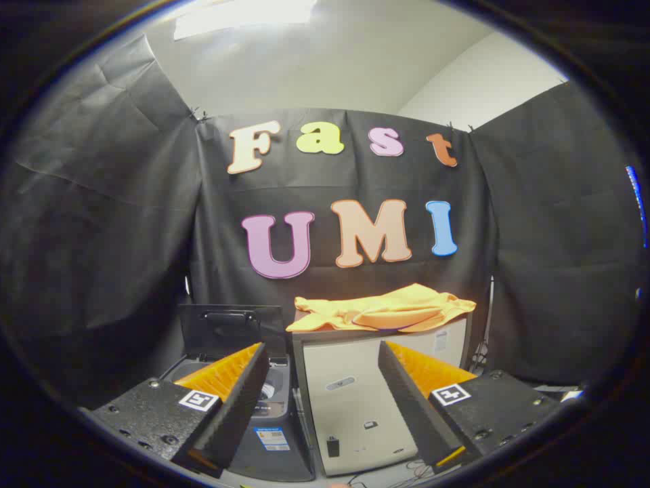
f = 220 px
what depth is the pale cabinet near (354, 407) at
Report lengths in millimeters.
Approximately 320 mm
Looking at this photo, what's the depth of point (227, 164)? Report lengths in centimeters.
Approximately 91.4 cm
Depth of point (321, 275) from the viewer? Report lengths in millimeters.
Approximately 893 mm
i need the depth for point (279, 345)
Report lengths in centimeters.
Approximately 60.4 cm
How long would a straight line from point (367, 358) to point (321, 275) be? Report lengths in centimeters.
Approximately 57.0 cm
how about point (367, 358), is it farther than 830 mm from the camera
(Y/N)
N
